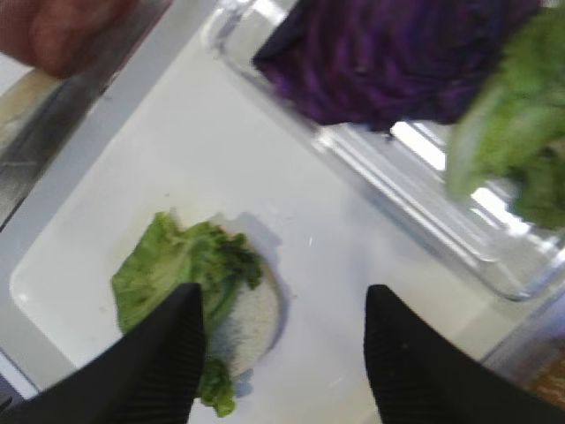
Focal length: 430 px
Query: Which gripper-frame move puts the fingers right at the purple cabbage? Answer in a sentence.
Result: I'd say 4.4 centimeters to the right, 5.8 centimeters up and 11.4 centimeters forward.
